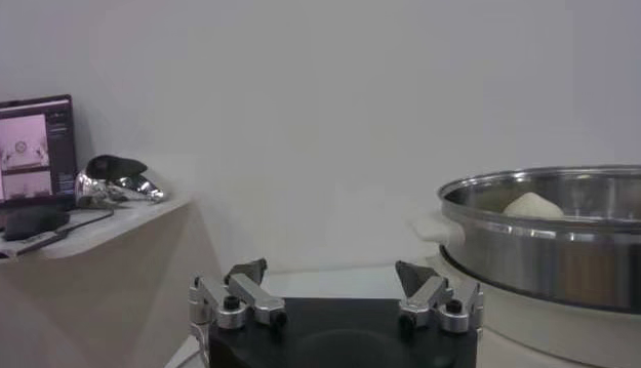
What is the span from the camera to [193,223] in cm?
81.8

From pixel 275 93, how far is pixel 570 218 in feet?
2.01

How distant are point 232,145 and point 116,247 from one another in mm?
412

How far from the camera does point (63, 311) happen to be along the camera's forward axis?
2.965 feet

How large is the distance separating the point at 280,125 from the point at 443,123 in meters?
0.35

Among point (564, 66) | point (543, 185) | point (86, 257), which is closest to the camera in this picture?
point (543, 185)

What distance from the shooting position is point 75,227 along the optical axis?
0.54 meters

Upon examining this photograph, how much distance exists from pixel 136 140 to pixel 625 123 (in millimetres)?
1048

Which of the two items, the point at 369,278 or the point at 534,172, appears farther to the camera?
the point at 369,278

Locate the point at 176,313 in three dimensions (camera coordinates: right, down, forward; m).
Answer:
(-0.368, 0.330, 0.856)

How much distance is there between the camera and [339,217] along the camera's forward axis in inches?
29.97

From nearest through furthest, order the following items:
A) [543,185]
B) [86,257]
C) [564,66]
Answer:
[543,185], [564,66], [86,257]

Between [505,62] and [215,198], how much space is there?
0.69 m

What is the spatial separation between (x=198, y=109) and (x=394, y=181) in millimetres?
476

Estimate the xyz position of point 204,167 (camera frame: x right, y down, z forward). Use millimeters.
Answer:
(-274, -39, 796)

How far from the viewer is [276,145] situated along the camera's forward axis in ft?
2.51

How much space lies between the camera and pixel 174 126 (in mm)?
795

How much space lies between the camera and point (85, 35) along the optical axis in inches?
31.57

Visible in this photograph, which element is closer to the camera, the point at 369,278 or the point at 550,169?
the point at 550,169

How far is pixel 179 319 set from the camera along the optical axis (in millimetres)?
857

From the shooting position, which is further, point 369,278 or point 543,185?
point 369,278

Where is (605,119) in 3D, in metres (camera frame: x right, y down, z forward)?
(0.559, -0.127, 0.661)

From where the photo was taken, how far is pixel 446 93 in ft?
2.30
